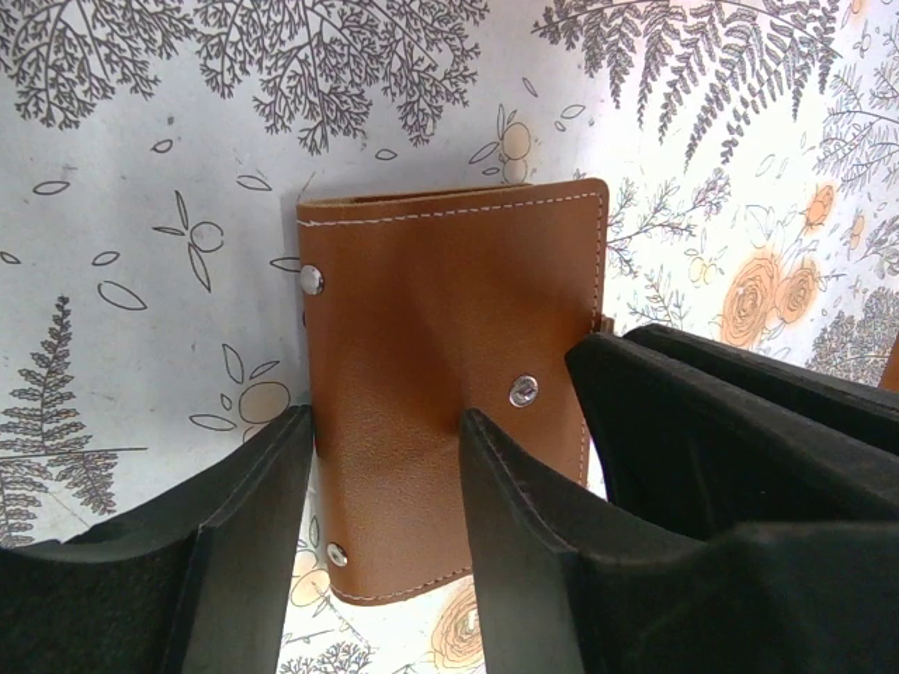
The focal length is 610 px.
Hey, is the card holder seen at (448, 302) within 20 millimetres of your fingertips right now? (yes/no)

No.

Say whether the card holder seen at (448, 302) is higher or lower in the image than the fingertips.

Higher.

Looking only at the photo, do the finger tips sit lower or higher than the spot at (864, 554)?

Higher.

